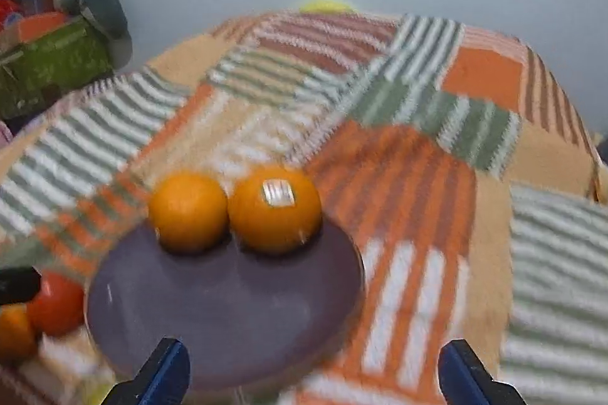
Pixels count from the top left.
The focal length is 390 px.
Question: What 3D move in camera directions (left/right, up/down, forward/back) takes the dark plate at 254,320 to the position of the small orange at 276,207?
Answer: 1.3 centimeters right / 7.3 centimeters up / 1.3 centimeters forward.

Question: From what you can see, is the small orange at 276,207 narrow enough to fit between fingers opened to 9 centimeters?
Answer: Yes.

